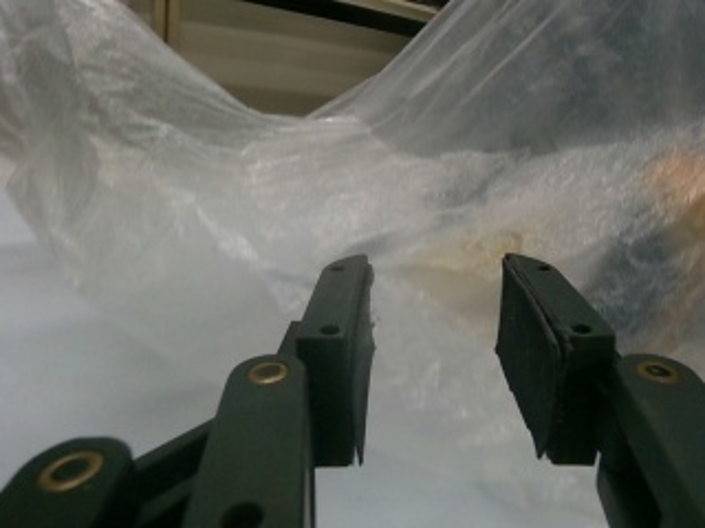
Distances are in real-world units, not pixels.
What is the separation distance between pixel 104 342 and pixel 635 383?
0.227 meters

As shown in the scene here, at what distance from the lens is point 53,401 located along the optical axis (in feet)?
0.655

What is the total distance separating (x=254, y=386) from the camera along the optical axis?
6.7 centimetres

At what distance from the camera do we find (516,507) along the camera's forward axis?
19.9 centimetres

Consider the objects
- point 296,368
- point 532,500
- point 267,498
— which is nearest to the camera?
point 267,498

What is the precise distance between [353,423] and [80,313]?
20.7 centimetres

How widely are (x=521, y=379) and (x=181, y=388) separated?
0.169 metres

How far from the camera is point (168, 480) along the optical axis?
2.56 inches

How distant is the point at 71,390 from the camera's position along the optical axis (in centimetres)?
20.6

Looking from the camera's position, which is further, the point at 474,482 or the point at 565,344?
the point at 474,482

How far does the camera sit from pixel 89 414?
19.8 centimetres

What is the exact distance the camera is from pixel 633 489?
0.206ft

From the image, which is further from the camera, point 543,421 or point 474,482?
point 474,482

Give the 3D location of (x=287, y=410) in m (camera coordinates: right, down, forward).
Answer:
(-0.008, 0.019, 0.061)

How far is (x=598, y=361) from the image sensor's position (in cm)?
7.1

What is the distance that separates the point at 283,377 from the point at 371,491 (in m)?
0.146

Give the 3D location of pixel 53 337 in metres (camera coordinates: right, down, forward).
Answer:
(-0.133, 0.033, 0.224)
